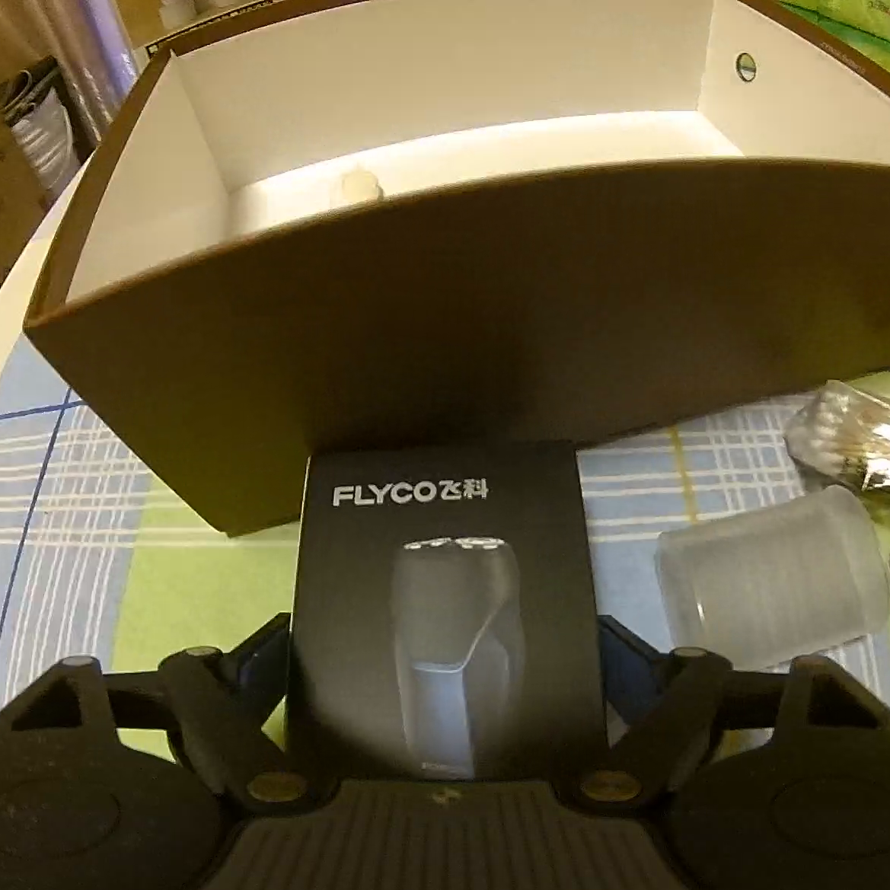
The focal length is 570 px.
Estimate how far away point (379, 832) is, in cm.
5.3
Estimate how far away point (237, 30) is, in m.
0.22
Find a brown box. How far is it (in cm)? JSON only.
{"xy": [612, 231], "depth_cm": 11.6}
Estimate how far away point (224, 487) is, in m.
0.17
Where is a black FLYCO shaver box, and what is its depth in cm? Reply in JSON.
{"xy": [448, 626], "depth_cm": 12.7}
